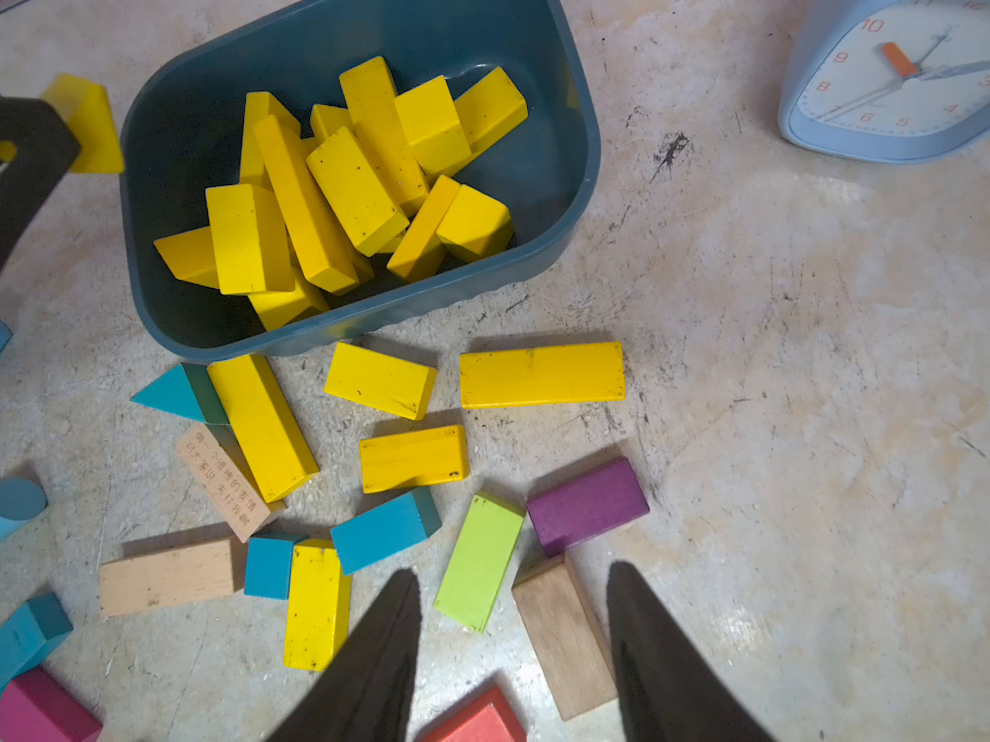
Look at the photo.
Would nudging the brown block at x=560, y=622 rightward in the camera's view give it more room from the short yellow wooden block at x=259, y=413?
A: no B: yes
B
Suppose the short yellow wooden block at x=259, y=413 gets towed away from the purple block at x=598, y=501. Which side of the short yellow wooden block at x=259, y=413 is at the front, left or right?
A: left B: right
A
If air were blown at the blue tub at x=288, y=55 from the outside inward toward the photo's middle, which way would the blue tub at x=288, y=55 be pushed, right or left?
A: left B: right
B
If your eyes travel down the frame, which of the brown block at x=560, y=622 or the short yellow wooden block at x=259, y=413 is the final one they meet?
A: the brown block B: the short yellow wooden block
A
